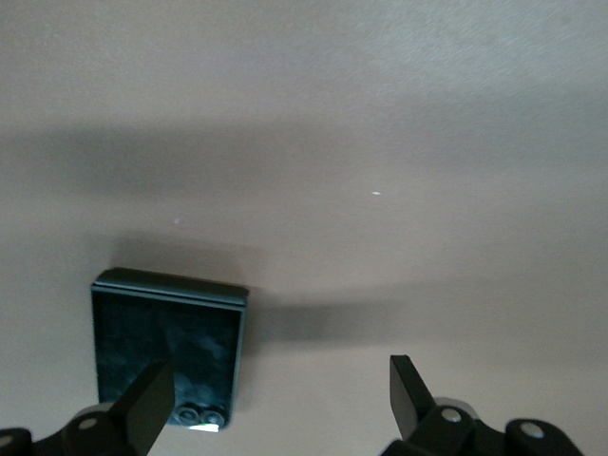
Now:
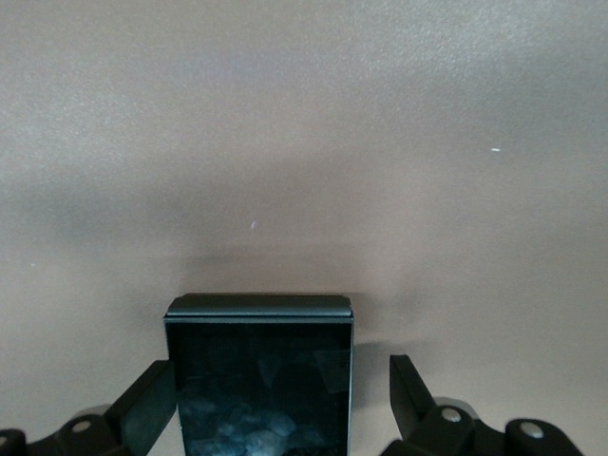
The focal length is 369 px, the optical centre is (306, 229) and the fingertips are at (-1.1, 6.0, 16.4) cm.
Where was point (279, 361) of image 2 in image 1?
[182, 332]
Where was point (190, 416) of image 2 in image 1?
[105, 366]
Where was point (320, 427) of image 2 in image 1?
[212, 389]
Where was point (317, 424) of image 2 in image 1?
[210, 386]
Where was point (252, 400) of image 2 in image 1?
[158, 360]
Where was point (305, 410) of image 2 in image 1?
[200, 374]
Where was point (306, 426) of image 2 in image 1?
[200, 386]
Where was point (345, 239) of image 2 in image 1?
[250, 243]
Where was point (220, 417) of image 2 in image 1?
[131, 370]
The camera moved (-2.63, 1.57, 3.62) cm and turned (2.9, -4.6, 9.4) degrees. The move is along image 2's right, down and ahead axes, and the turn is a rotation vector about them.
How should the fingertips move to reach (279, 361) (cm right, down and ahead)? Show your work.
In image 1: (182, 332)
Lens distortion: small
Corrected for the turn = (182, 332) rotated by (-2.9, 4.6, -9.4) degrees = (232, 366)
Shift in x = 232 - 279 = -47 px
Pixels from centre = 232 - 306 = -74 px
Depth = (focal length * move right - pixels from centre * move ahead) / shift = (369 * (-2.63) - (-74) * 3.62) / (-47) = (-970.47 - (-267.88)) / (-47) = -702.59 / (-47) = 14.9 cm
Right of the camera = (x - centre x) * depth / focal length = (279 - 306) * 14.9 / 369 = -1.1 cm
Down from the camera = (y - centre y) * depth / focal length = (361 - 229) * 14.9 / 369 = 5.3 cm
Offset = (right, down, depth) - fingertips = (-1.1, 5.3, 14.9) - (-1.1, 6.0, 16.4) = (0.0, -0.7, -1.5) cm
Between the fingers? yes
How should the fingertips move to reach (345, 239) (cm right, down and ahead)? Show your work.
In image 1: (250, 243)
Lens distortion: small
Corrected for the turn = (250, 243) rotated by (-2.9, 4.6, -9.4) degrees = (284, 268)
Shift in x = 284 - 345 = -61 px
Pixels from centre = 284 - 306 = -22 px
Depth = (focal length * move right - pixels from centre * move ahead) / shift = (369 * (-2.63) - (-22) * 3.62) / (-61) = (-970.47 - (-79.64)) / (-61) = -890.83 / (-61) = 14.6 cm
Right of the camera = (x - centre x) * depth / focal length = (345 - 306) * 14.6 / 369 = 1.5 cm
Down from the camera = (y - centre y) * depth / focal length = (239 - 229) * 14.6 / 369 = 0.4 cm
Offset = (right, down, depth) - fingertips = (1.5, 0.4, 14.6) - (-1.1, 6.0, 16.4) = (2.6, -5.6, -1.8) cm
Between the fingers? no
